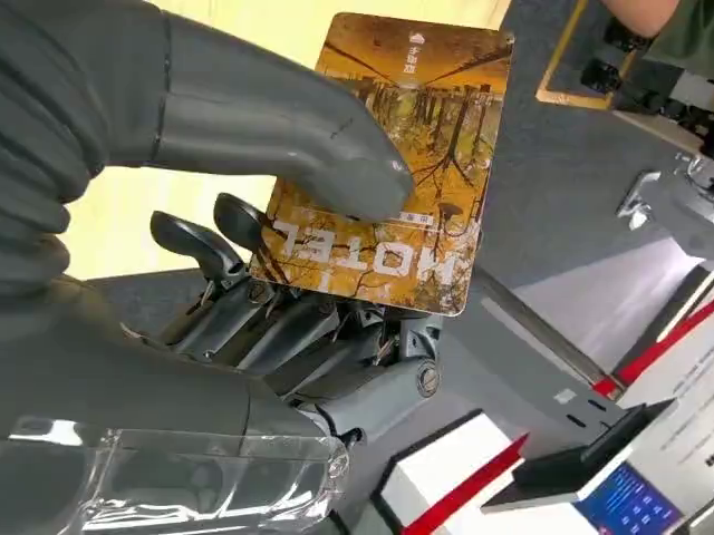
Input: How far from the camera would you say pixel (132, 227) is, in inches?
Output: 13.7 inches
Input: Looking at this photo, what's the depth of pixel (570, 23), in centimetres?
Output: 167.5 centimetres
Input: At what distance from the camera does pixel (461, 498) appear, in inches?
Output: 45.5 inches
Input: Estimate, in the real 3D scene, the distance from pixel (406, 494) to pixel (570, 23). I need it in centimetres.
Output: 284.8 centimetres
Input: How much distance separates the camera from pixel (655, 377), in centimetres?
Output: 555.7 centimetres
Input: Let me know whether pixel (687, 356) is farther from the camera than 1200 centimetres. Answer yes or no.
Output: No
